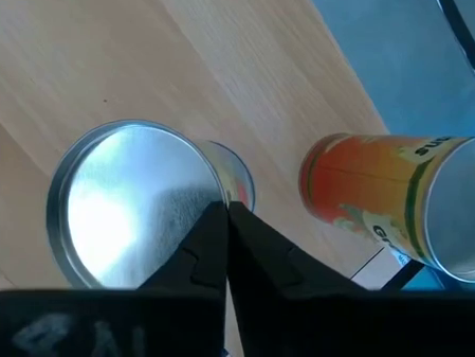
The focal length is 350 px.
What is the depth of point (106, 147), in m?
0.10
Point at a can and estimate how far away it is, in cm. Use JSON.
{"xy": [421, 193], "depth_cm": 15.4}
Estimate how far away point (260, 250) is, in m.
0.07
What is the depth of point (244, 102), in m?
0.23
